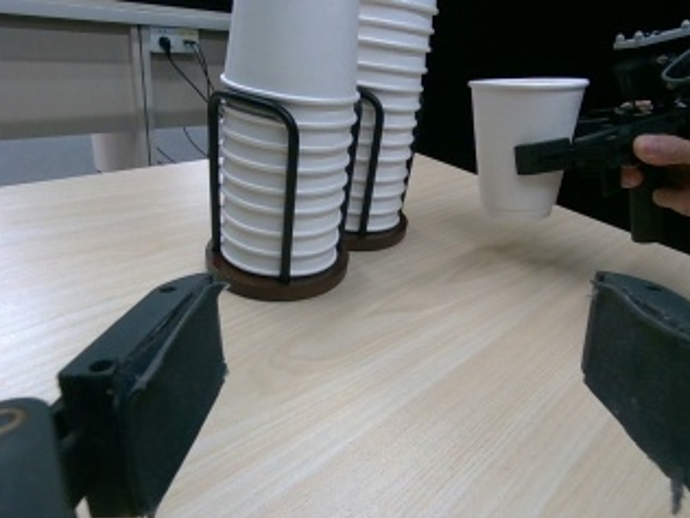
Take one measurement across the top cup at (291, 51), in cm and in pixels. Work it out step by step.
Actual size ≈ 7.1 cm
Edges: (228, 51), (357, 51)
Size in the image = 357 - 228 = 129 px
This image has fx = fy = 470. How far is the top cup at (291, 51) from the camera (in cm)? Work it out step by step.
Depth = focal length × actual size / size in the image = 470 × 7.1 / 129 = 25.9 cm
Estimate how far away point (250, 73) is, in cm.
25.5
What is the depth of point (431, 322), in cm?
31.7
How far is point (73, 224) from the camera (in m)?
0.363
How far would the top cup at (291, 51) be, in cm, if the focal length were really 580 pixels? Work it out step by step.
Depth = focal length × actual size / size in the image = 580 × 7.1 / 129 = 31.9 cm
